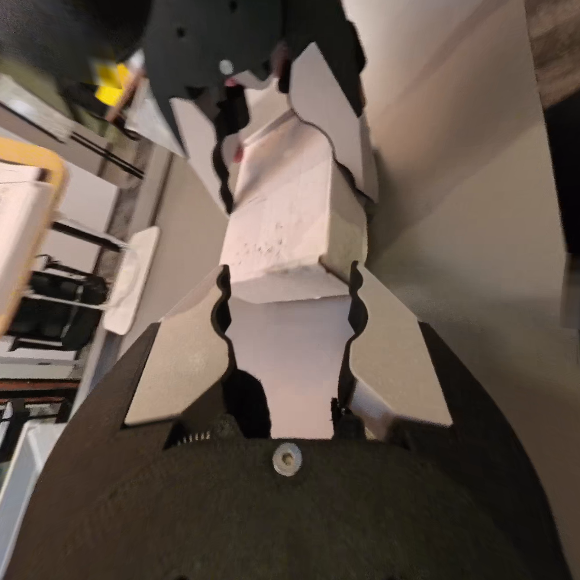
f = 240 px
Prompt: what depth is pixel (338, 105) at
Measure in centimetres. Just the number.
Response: 13.1

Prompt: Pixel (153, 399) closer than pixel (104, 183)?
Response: yes

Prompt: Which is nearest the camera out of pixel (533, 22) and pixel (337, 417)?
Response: pixel (337, 417)

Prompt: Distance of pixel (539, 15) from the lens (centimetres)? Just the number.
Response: 85.4

